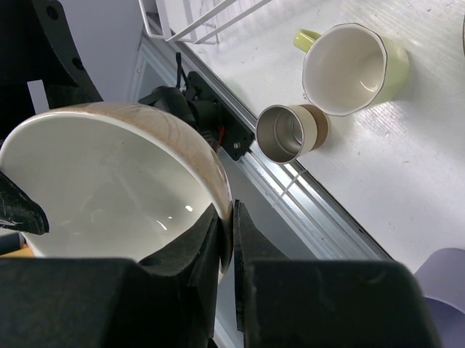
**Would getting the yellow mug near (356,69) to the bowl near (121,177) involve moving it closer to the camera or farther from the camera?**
closer

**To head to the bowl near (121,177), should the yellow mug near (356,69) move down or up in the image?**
down

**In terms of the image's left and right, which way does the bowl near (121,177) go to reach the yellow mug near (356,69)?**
right

